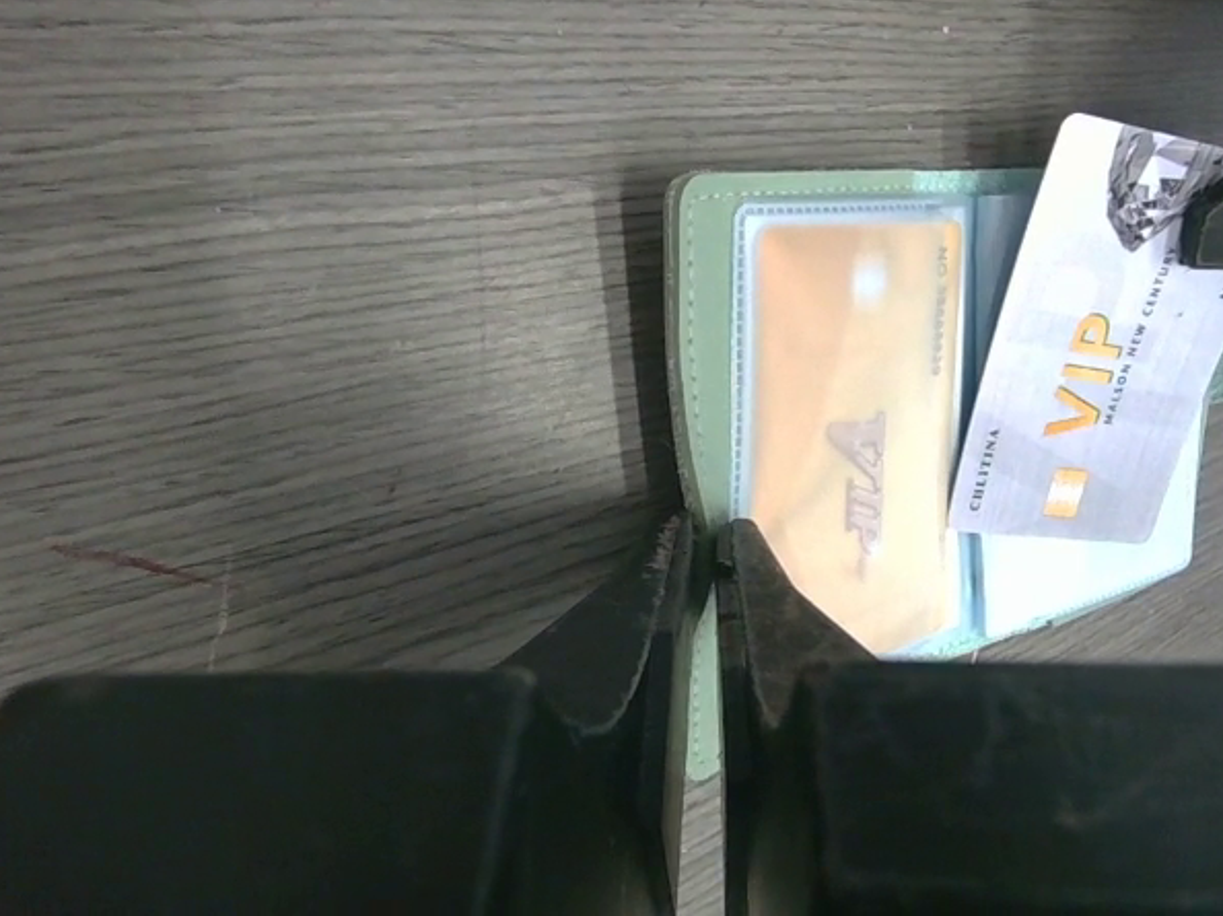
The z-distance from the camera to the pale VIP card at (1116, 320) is 7.0 in.
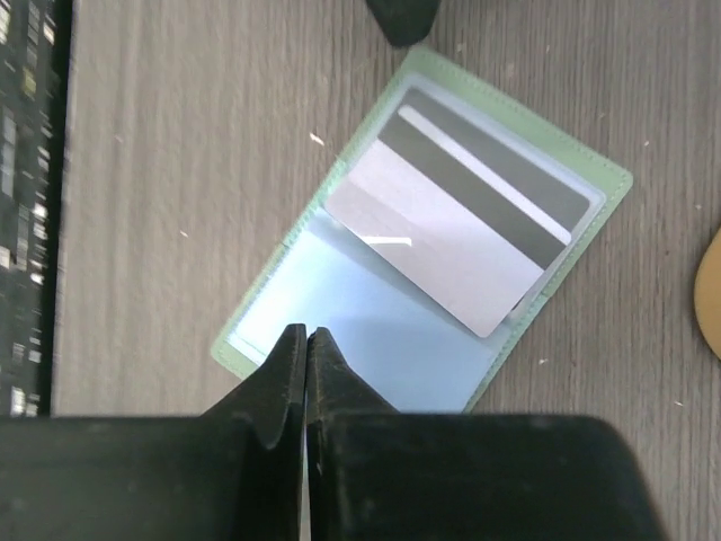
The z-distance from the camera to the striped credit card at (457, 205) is 7.8 in.
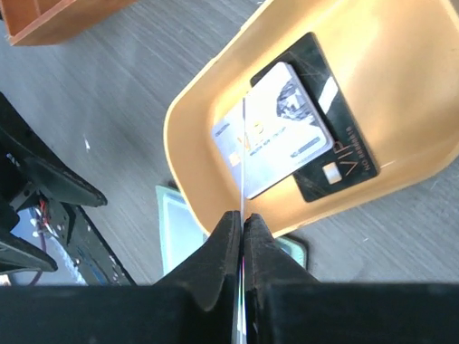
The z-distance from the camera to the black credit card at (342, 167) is 8.5 in.
